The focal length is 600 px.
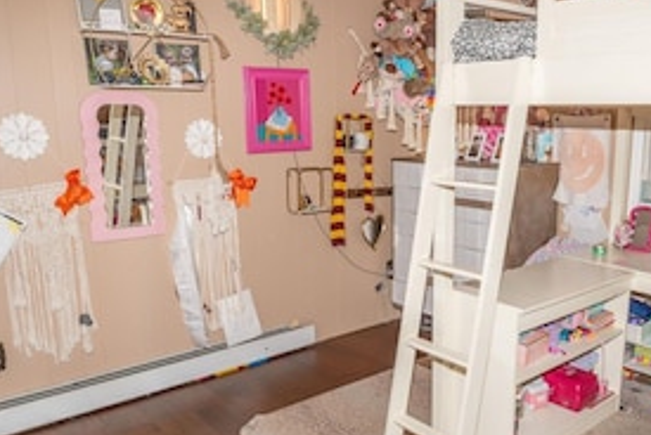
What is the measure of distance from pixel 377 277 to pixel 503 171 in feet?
8.27

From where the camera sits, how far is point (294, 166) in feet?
13.4

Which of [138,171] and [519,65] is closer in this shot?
[519,65]

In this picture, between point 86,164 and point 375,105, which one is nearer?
point 86,164

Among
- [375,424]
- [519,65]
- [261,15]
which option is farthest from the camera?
[261,15]

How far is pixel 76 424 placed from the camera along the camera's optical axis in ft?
11.0

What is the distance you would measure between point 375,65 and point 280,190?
1.14m

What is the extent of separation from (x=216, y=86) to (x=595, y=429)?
2863 mm

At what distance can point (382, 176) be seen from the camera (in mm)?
4546

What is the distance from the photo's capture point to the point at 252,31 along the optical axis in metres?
3.80

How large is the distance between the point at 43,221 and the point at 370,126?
85.6 inches

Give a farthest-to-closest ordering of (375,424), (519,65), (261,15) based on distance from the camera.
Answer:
1. (261,15)
2. (375,424)
3. (519,65)

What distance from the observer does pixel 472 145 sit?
13.0 feet

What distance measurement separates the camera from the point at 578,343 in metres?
2.77

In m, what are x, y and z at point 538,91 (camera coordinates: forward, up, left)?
(2.18, 0.47, -0.81)

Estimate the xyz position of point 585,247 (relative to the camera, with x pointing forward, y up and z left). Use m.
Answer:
(3.59, -0.19, -1.67)

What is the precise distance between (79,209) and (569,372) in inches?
107

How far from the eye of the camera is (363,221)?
4.48 meters

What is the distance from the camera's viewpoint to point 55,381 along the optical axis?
3415 millimetres

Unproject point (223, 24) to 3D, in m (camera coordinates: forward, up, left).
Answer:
(3.70, 1.12, 0.55)

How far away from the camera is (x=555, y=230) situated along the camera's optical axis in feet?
12.3

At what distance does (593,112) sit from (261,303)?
248 centimetres
